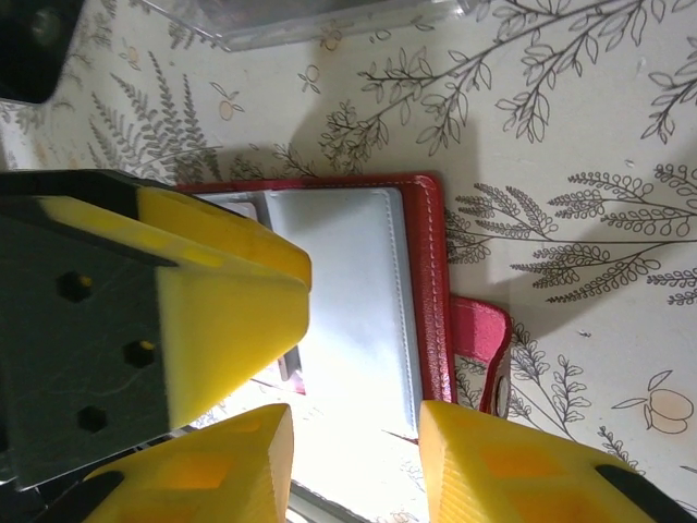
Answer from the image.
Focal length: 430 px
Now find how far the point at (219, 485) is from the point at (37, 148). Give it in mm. My estimate is 370 millimetres.
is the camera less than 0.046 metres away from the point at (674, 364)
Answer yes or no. no
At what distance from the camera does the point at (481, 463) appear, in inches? It's roughly 2.6 inches from the lens.
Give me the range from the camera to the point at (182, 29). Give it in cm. Roughly 18.2 centimetres from the viewpoint.
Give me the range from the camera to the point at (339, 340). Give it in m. About 0.169 metres from the camera.
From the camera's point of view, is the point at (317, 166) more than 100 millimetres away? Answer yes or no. yes
